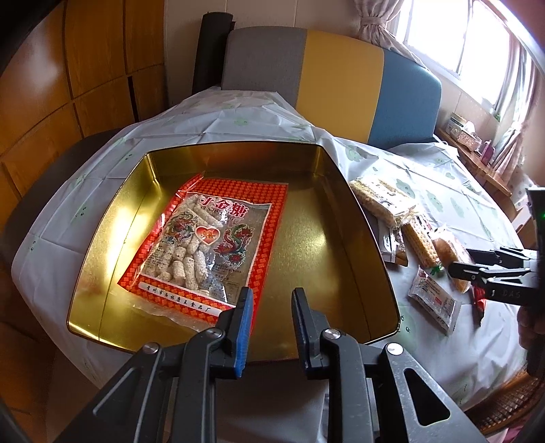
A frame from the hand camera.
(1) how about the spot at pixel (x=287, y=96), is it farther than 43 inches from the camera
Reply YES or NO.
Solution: NO
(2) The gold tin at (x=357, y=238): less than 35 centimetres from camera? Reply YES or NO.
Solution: YES
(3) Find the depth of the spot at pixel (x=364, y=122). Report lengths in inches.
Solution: 31.9 inches
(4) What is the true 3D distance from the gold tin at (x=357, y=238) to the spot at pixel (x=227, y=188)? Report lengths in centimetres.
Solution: 17.8 centimetres
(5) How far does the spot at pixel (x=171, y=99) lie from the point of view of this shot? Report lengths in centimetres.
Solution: 108.1 centimetres
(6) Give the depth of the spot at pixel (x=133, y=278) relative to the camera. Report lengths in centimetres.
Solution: 17.3 centimetres
